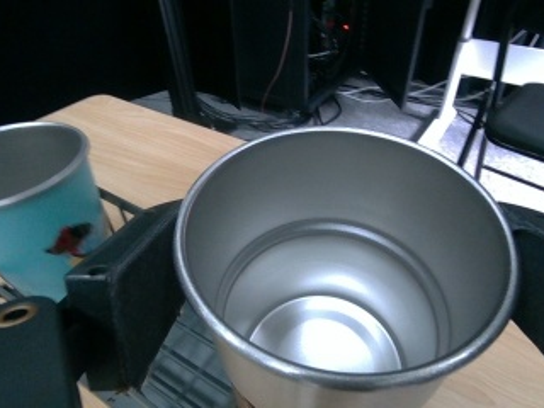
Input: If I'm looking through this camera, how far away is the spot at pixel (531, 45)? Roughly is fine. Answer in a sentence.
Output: The camera is separated from the spot at pixel (531, 45) by 59 in.
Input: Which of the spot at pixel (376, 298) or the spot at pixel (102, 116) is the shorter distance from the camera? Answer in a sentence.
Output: When the spot at pixel (376, 298) and the spot at pixel (102, 116) are compared by distance to the camera, the closer is the spot at pixel (376, 298).
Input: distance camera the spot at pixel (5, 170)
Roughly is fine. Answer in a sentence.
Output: Judging by eye, the spot at pixel (5, 170) is 10 in from the camera.
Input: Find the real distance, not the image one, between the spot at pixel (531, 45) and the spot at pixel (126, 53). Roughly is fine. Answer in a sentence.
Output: The vector from the spot at pixel (531, 45) to the spot at pixel (126, 53) has a length of 66 in.
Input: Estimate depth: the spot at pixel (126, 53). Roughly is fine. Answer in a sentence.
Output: The image puts the spot at pixel (126, 53) at a depth of 57 in.
